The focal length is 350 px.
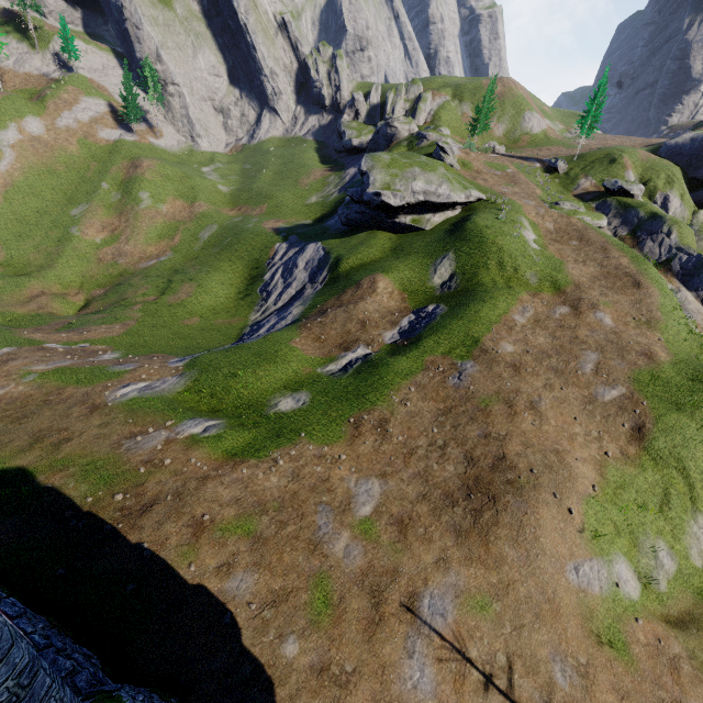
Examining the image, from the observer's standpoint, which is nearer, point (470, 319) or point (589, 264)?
point (470, 319)

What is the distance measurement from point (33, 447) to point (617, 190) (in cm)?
5904

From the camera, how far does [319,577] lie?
13.1m

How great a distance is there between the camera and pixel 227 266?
46312mm

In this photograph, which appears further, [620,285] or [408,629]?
[620,285]

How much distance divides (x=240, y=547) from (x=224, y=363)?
47.5ft

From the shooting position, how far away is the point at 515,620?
12.9m

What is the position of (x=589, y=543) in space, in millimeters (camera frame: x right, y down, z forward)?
(10069, 8116, 14883)

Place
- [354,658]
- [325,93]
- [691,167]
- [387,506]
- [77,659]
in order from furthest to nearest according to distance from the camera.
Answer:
[325,93], [691,167], [387,506], [354,658], [77,659]

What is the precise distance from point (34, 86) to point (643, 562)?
9847 centimetres

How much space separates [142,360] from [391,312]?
20102 millimetres

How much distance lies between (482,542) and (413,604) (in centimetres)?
390

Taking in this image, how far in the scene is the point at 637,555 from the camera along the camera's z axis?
52.0 ft

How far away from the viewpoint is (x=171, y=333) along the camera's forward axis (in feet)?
115

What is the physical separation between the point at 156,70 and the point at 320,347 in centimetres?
7455

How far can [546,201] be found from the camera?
40.4 metres

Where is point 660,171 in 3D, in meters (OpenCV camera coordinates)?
(40.96, -23.79, 46.56)

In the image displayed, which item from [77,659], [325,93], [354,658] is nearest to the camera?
[77,659]

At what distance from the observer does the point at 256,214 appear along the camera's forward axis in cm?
5578

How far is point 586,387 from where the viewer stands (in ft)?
67.3

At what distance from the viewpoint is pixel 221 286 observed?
43406mm

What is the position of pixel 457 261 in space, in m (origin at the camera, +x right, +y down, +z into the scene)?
(9.34, -7.89, 30.97)

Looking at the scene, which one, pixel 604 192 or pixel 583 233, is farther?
pixel 604 192
